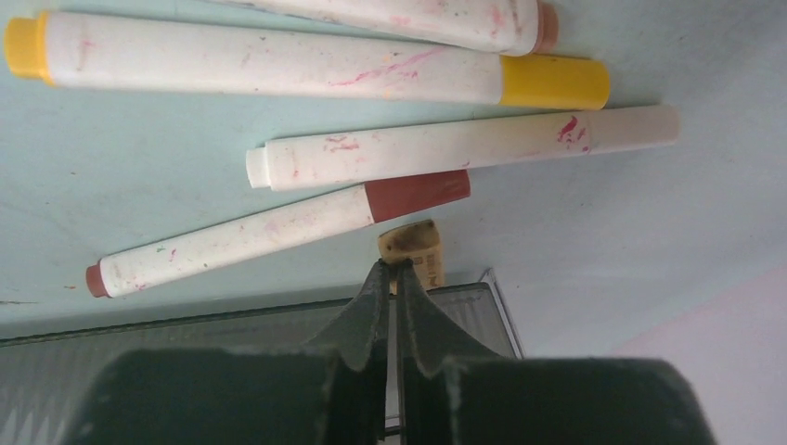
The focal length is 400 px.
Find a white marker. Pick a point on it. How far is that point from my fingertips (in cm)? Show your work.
Where the fingertips would meet: at (392, 268), depth ≈ 14.9 cm
White marker: at (356, 157), depth ≈ 10.2 cm
Forward = object depth − fingertip depth = 10.2 − 14.9 = -4.7 cm
Right of the fingertips ≈ -0.9 cm
Down from the fingertips ≈ -3.4 cm
Total distance = √(forward² + right² + down²) = √((-4.7)² + (-0.9)² + (-3.4)²) = 5.9 cm
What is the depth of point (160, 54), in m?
0.07
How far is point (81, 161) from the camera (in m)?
0.10
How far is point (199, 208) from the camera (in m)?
0.12
